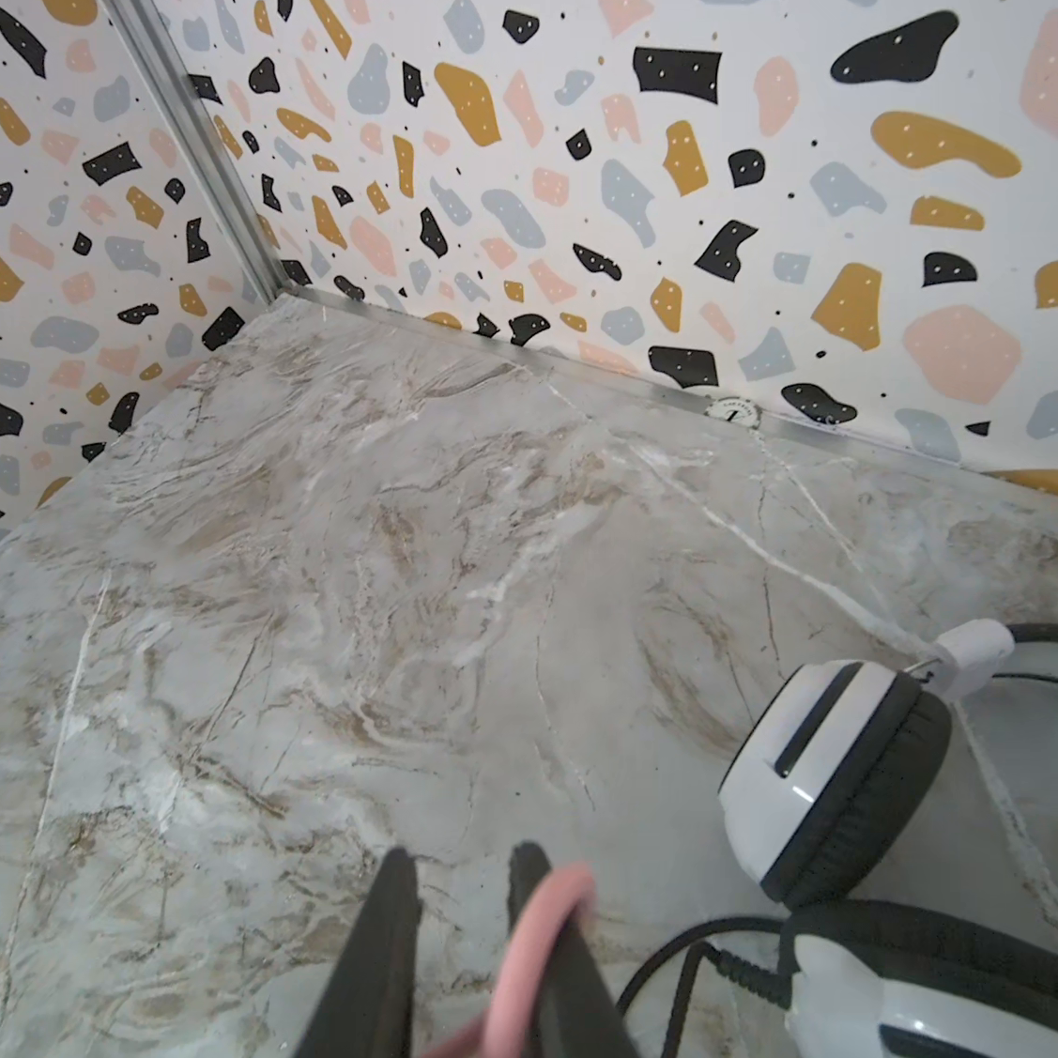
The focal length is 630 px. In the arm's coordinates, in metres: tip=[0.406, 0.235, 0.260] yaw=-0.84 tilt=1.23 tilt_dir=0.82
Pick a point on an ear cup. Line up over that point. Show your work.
Ear cup: pixel (914, 944)
Where the gripper would land: (600, 1052)
Offset right in the image ≈ 0.104 m
Offset up in the image ≈ 0.014 m
Image right, in the arm's axes = (cos(yaw), sin(yaw)) = (cos(-0.84), sin(-0.84)) = (0.667, -0.745)
Image up, in the arm's axes = (-sin(yaw), cos(yaw)) = (0.745, 0.667)
Move = offset right * image right + offset up * image up = 0.104 * (0.667, -0.745) + 0.014 * (0.745, 0.667) = (0.080, -0.068) m
Target = tip + move = (0.406, 0.235) + (0.080, -0.068) = (0.486, 0.167) m
Distance to move = sqrt(0.080^2 + (-0.068)^2) = 0.105 m
Already lined up (within 0.02 m)? 0.105 >= 0.02, so no
